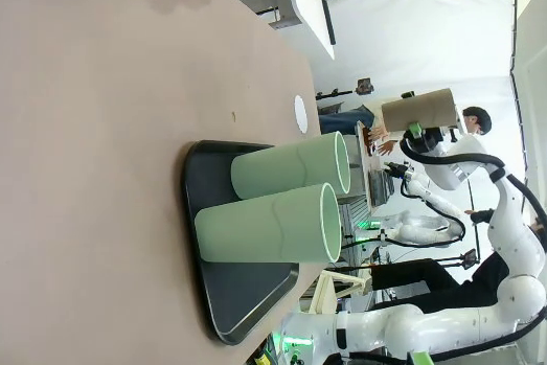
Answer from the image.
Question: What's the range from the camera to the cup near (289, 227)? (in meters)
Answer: Approximately 0.368 m.

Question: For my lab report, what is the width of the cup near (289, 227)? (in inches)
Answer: Approximately 2.7 in.

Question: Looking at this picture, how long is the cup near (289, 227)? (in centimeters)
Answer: Approximately 16.6 cm.

